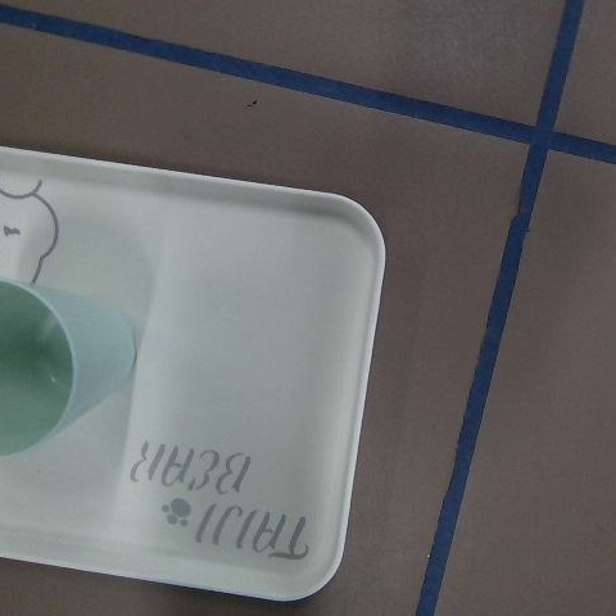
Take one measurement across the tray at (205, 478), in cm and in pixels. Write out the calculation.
Real span ≈ 22.3 cm
Opposite edges: (122, 575), (179, 173)
Span in pixels = √((179 - 122)² + (575 - 173)²) = 406 px
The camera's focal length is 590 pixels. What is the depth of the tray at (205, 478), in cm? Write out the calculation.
Distance from the camera = focal length × real span / span in pixels = 590 × 22.3 / 406 = 32.4 cm
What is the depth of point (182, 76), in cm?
32.7
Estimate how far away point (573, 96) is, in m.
0.325
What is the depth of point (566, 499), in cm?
33.0
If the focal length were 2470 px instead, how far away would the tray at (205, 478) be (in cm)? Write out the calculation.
Distance from the camera = focal length × real span / span in pixels = 2470 × 22.3 / 406 = 135.7 cm
